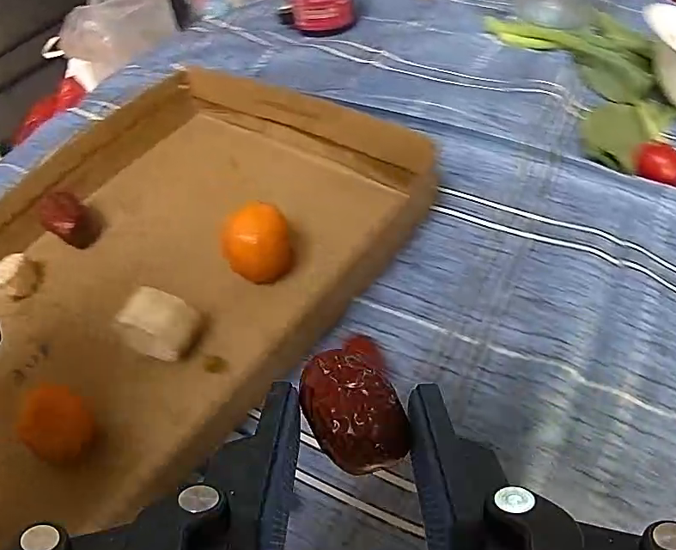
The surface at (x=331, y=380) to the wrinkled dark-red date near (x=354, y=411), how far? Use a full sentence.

The vector from the surface at (x=331, y=380) to the wrinkled dark-red date near (x=354, y=411) has a length of 0.9 cm.

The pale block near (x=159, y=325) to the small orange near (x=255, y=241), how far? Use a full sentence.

The vector from the pale block near (x=159, y=325) to the small orange near (x=255, y=241) has a length of 5.6 cm.

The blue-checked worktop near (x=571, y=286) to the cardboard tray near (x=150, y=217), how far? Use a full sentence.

The vector from the blue-checked worktop near (x=571, y=286) to the cardboard tray near (x=150, y=217) has a length of 23.1 cm.

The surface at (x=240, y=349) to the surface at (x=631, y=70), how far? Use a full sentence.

The vector from the surface at (x=240, y=349) to the surface at (x=631, y=70) has a length of 32.7 cm.

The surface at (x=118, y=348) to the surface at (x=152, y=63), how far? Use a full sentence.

The vector from the surface at (x=118, y=348) to the surface at (x=152, y=63) has a length of 28.8 cm.

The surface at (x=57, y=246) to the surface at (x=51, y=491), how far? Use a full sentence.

The vector from the surface at (x=57, y=246) to the surface at (x=51, y=491) has a length of 15.7 cm.

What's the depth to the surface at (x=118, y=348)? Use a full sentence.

The camera's distance to the surface at (x=118, y=348) comes out to 23.4 cm.

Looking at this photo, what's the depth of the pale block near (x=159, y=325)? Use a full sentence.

Along the camera's viewing axis, the pale block near (x=159, y=325) is 21.0 cm out.

